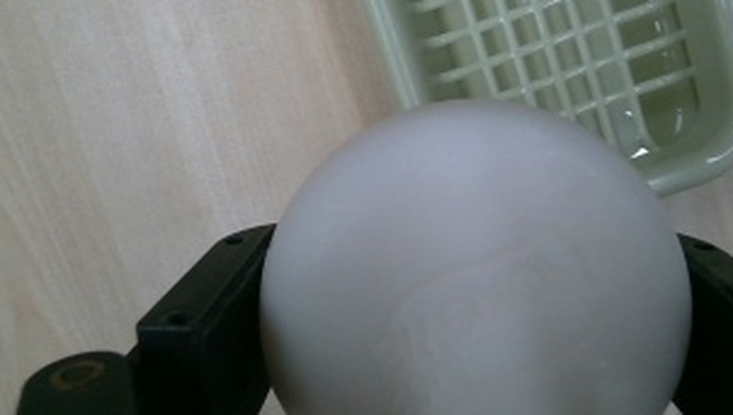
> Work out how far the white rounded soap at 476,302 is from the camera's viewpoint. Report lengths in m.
Approximately 0.066 m.
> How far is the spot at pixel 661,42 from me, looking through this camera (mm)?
I'd say 136 mm.
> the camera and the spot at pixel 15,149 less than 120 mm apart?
No
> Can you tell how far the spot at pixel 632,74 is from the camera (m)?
The spot at pixel 632,74 sits about 0.138 m away.
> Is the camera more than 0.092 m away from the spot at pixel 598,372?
No
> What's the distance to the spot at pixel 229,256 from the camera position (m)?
It's 0.086 m away.
